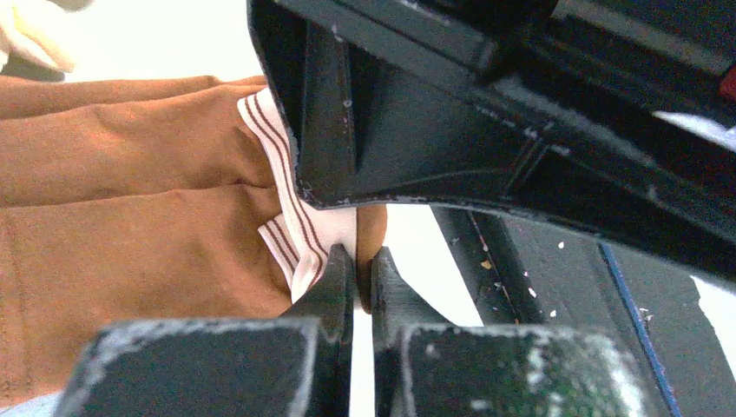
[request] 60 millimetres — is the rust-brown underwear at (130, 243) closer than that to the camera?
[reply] No
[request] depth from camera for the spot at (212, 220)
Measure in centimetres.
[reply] 14.2 centimetres
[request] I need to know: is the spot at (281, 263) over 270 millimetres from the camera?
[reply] No
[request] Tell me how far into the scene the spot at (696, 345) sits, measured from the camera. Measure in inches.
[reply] 9.4 inches
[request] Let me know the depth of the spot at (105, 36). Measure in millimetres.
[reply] 147 millimetres
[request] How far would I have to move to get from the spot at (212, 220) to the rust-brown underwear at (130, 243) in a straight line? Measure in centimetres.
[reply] 2.9 centimetres
